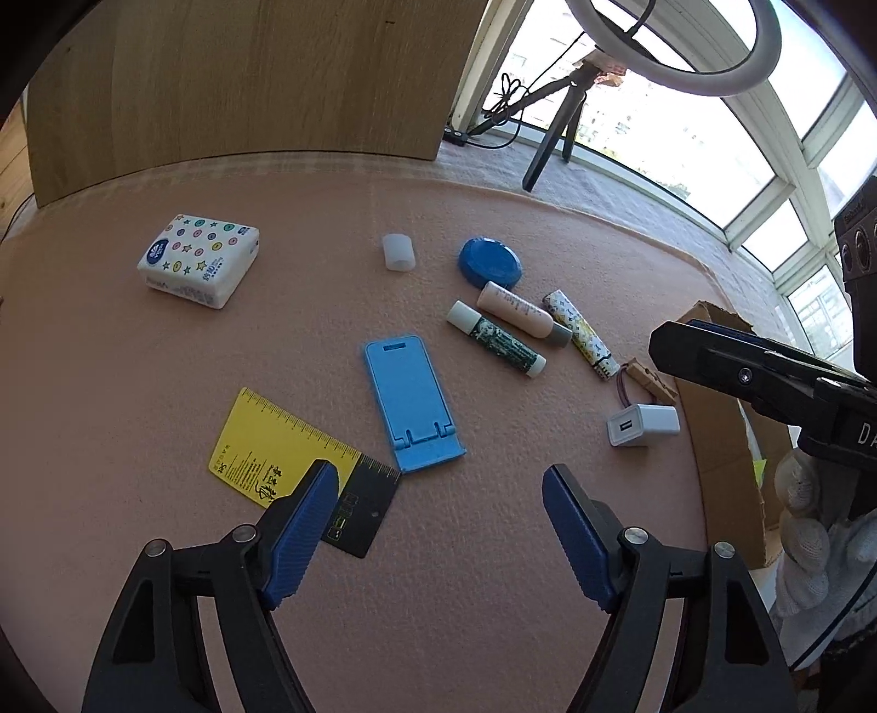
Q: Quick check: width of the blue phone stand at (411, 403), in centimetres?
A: 3.7 centimetres
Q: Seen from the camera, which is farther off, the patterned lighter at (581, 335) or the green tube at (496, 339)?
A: the patterned lighter
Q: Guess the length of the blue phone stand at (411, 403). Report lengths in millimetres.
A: 77 millimetres
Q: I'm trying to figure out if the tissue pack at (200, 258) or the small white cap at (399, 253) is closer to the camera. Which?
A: the tissue pack
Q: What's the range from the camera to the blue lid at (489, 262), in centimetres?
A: 24.3 centimetres
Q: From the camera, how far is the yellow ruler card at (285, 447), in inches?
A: 6.2 inches
